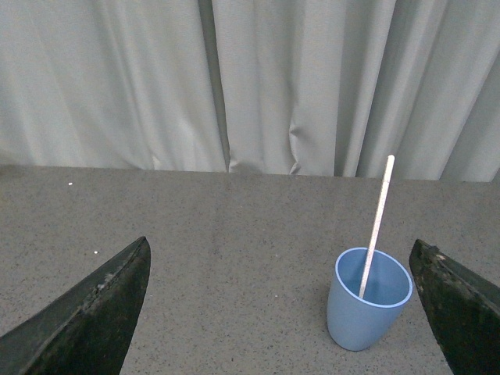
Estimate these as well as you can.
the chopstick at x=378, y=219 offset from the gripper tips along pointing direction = 18.0 centimeters.
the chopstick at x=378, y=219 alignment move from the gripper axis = Right by 12.1 centimeters, then down by 11.5 centimeters.
